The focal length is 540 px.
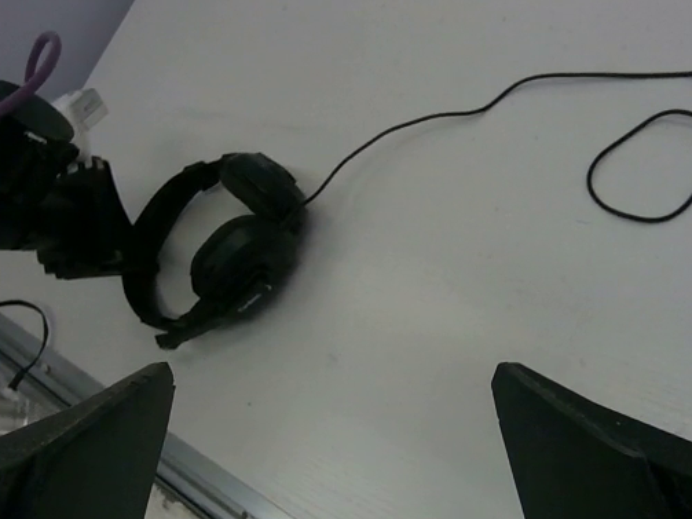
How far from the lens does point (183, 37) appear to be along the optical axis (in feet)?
2.271

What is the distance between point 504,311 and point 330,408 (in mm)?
144

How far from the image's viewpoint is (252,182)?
1.439 feet

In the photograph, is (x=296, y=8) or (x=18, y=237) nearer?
(x=18, y=237)

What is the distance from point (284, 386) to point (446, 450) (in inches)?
5.49

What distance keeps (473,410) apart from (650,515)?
0.948ft

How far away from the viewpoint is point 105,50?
0.768m

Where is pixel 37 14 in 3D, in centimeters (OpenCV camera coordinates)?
(-41.6, -33.0, 73.6)

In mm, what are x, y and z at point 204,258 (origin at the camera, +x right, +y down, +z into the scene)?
(-109, -1, 417)

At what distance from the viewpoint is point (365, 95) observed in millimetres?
513

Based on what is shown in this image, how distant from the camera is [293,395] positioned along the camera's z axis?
0.417 meters

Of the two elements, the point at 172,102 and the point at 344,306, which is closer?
the point at 344,306

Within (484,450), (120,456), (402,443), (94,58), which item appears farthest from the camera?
(94,58)

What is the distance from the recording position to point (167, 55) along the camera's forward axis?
692 mm

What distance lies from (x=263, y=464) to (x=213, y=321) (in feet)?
0.388

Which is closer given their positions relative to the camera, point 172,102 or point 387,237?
point 387,237

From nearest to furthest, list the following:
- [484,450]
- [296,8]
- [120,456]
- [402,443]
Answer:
[120,456], [484,450], [402,443], [296,8]

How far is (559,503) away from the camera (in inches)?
4.15

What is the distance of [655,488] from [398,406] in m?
0.311

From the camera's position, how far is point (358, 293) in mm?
429

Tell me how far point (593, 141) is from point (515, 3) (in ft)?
0.533

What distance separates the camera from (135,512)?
0.118 meters

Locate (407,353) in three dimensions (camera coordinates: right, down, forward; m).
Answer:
(0.045, 0.068, 0.391)
